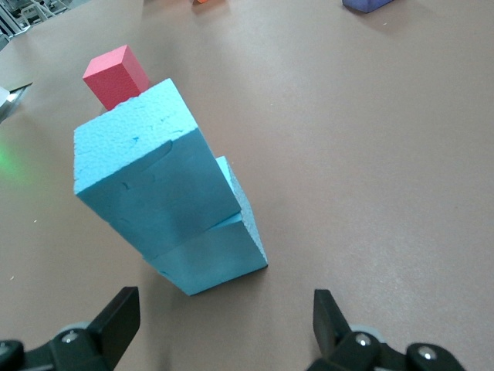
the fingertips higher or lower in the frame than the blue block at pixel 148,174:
lower
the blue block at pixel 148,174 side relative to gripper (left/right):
left
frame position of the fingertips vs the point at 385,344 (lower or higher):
higher
